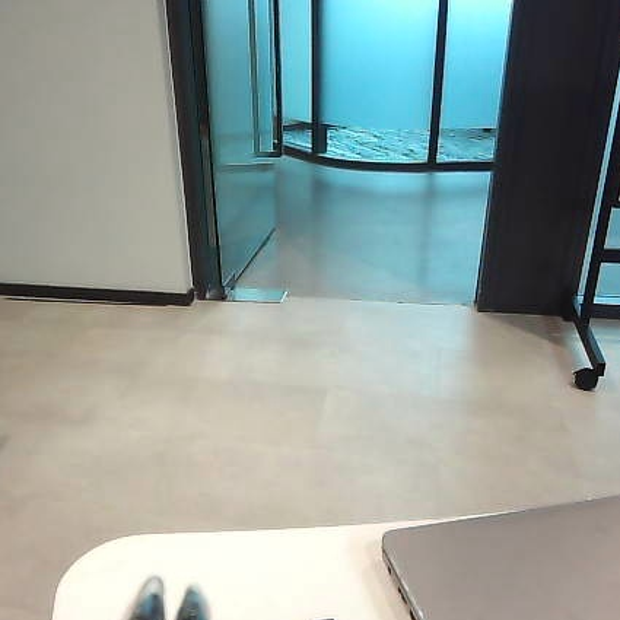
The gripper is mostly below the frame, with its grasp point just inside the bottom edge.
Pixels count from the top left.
Prompt: Where is the silver laptop left-right relative to the gripper fingers, and how far? In m, please.
Response: right: 0.186m

